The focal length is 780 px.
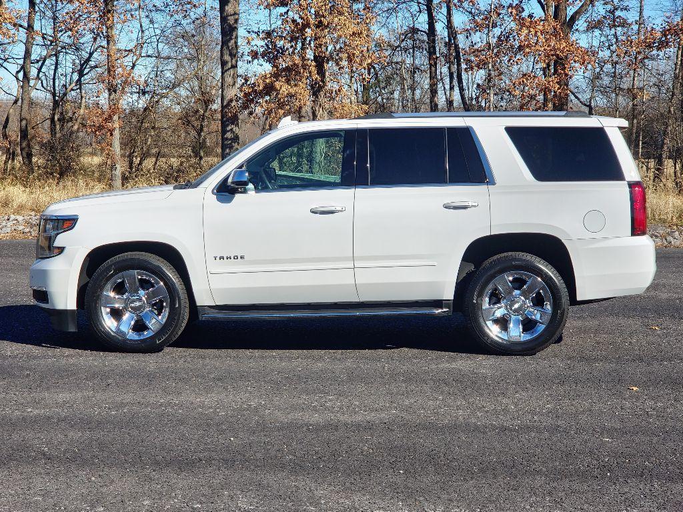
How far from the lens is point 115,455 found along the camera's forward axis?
171 inches

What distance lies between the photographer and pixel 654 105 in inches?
1260

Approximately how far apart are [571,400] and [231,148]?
18581 mm

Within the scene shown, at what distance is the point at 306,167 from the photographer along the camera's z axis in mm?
6984

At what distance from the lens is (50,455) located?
437 centimetres

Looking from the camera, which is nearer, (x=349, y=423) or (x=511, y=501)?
(x=511, y=501)

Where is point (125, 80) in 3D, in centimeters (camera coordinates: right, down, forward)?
(-728, -593, 2631)

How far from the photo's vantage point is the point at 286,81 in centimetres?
2055

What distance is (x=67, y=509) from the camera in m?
3.62

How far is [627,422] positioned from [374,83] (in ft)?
101

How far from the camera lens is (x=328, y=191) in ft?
22.0

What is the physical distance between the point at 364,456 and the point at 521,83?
19.5 metres

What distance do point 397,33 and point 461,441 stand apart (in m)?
30.9

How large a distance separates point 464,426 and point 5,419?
295 cm

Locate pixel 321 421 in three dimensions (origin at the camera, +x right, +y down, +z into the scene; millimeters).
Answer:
(-126, 1056, 4988)

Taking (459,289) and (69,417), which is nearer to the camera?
(69,417)

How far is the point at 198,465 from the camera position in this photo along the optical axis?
420 centimetres

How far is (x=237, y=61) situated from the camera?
22.9 m

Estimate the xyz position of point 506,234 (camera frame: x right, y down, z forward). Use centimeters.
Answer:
(143, -19, 676)

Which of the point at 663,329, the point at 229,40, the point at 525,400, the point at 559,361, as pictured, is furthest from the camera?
the point at 229,40

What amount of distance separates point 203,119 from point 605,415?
28331mm

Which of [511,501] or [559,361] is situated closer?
[511,501]

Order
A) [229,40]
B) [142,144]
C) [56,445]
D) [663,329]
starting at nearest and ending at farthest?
[56,445]
[663,329]
[229,40]
[142,144]
